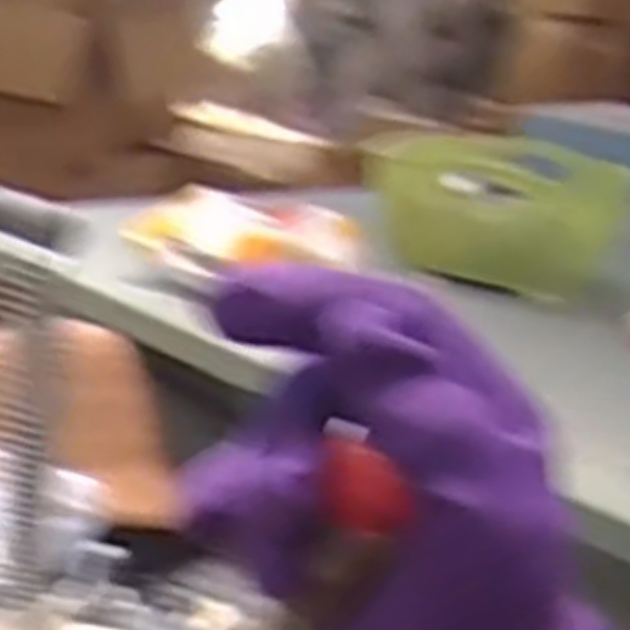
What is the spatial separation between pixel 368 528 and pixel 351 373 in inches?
1.54

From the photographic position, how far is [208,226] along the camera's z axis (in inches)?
40.56

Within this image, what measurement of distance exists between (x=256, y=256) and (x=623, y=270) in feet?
1.118

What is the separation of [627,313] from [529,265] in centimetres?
9.9

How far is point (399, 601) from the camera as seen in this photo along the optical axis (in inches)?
12.11

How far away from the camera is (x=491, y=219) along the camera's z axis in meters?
1.211

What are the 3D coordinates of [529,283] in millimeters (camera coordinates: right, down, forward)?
(203, -27, 1237)

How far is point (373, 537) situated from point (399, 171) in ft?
3.199

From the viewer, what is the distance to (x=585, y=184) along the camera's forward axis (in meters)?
1.265

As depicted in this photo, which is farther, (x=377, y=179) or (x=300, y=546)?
(x=377, y=179)

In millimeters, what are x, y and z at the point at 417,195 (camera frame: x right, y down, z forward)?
(98, -114, 1260)

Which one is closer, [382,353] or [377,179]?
[382,353]

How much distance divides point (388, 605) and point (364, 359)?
6.5 centimetres

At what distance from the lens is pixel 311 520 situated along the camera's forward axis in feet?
1.017

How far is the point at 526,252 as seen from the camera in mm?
1202

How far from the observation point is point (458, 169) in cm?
119.7

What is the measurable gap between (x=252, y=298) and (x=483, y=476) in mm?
68

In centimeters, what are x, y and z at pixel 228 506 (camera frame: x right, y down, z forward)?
(-2.2, 4.9, 32.1)

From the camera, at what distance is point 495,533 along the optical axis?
0.917 feet

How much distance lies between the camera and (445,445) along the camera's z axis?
288 millimetres
